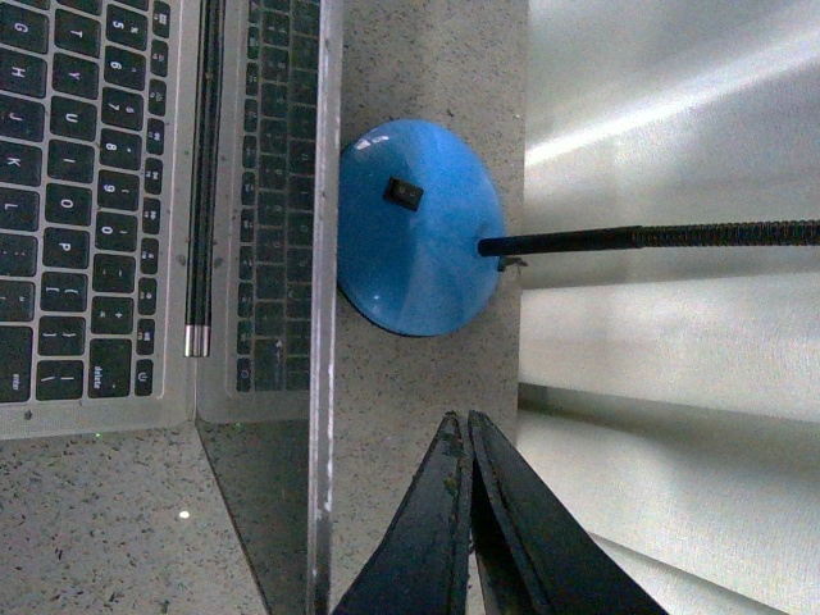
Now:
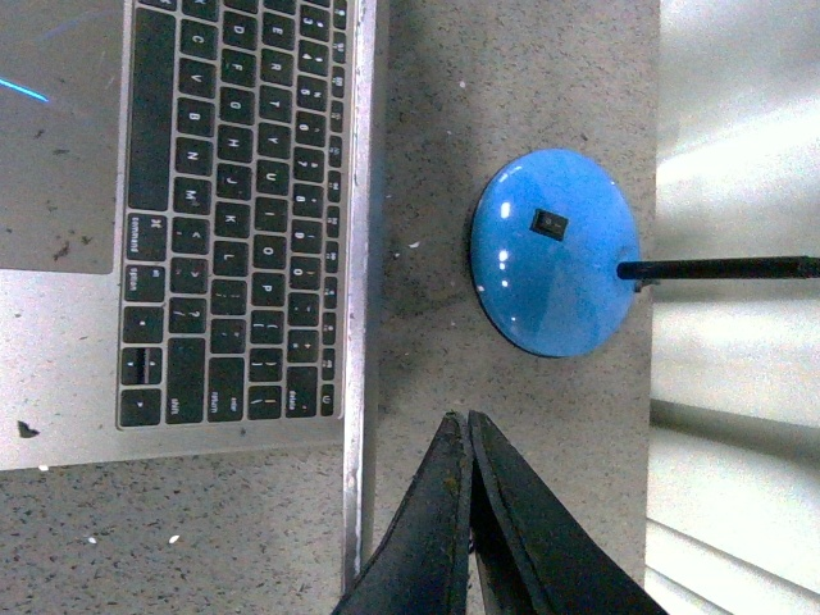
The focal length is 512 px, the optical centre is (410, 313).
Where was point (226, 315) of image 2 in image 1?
[6, 276]
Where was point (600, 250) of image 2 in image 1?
[460, 225]
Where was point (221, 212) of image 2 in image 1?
[2, 153]
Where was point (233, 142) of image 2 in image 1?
[19, 72]
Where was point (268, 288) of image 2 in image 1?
[66, 247]
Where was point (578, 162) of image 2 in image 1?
[441, 135]
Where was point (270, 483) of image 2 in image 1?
[71, 476]
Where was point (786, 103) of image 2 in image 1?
[636, 90]
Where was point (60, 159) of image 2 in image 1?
out of view
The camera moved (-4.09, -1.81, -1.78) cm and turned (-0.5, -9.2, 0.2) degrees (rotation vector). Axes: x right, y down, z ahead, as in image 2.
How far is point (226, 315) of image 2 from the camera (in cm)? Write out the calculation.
Same point in image 1: (6, 276)
Lens distortion: small
Without the rotation = (6, 276) rotated by (0.5, 9.2, -0.2) degrees = (125, 277)
Disparity in x = 125 - 226 = -101 px
Pixels from centre = 125 - 410 = -285 px
Depth = (focal length * move right - pixels from centre * move ahead) / disparity = (512 * (-4.09) - (-285) * (-1.78)) / (-101) = (-2094.08 - 507.3) / (-101) = -2601.38 / (-101) = 25.8 cm
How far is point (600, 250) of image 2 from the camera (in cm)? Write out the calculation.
Same point in image 1: (460, 225)
Lens distortion: small
Without the rotation = (460, 225) rotated by (0.5, 9.2, -0.2) degrees = (545, 217)
Disparity in x = 545 - 600 = -55 px
Pixels from centre = 545 - 410 = 135 px
Depth = (focal length * move right - pixels from centre * move ahead) / disparity = (512 * (-4.09) - 135 * (-1.78)) / (-55) = (-2094.08 - (-240.3)) / (-55) = -1853.78 / (-55) = 33.7 cm
